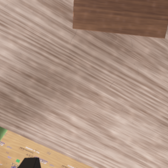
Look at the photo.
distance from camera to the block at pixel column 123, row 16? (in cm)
About 22.2 cm from the camera.

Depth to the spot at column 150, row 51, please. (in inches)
It's roughly 10.1 in from the lens.

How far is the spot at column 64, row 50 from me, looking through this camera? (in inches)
About 10.5 in from the camera.

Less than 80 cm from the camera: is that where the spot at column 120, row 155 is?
yes

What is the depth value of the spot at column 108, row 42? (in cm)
It's roughly 25.7 cm from the lens.

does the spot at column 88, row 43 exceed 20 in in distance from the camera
no

